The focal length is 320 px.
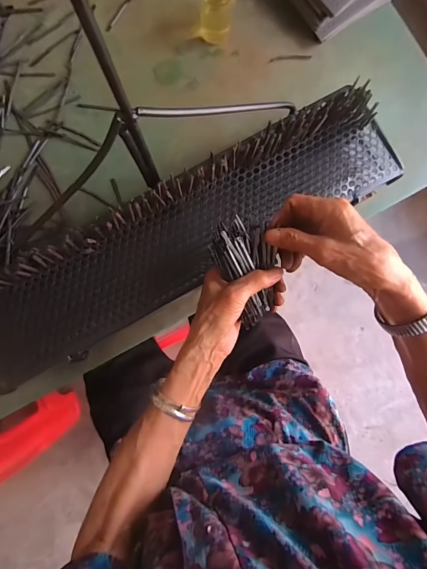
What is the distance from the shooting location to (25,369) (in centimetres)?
40.1

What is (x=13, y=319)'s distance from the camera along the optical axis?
403mm

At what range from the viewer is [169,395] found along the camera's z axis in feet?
1.149

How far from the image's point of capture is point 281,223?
13.45 inches

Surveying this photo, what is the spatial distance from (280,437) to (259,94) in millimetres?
507

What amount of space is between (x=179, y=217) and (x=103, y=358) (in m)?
0.245

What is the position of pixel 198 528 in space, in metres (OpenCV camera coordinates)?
(-0.013, 0.204, 0.284)

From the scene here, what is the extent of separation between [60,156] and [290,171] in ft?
1.178

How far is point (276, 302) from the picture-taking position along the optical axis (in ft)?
1.218

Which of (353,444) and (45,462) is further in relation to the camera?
(353,444)

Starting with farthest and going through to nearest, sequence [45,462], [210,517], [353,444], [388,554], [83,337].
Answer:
[353,444], [45,462], [83,337], [210,517], [388,554]

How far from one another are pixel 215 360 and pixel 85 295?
7.47 inches

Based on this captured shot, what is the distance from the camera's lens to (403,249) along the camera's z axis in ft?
3.839

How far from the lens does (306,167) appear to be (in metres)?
0.427

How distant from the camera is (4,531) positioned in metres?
1.032

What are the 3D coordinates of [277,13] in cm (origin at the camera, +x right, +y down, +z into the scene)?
(10.5, -44.8, 50.1)

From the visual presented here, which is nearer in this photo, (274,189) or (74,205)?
(274,189)

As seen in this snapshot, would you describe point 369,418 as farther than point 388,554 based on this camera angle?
Yes

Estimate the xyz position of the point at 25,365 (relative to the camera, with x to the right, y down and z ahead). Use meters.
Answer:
(-0.237, 0.101, 0.400)

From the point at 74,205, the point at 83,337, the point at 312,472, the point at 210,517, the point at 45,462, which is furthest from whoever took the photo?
the point at 45,462

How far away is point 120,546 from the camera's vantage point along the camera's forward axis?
0.326 metres

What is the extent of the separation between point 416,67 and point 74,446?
1282 mm

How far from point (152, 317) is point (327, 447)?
0.283 m
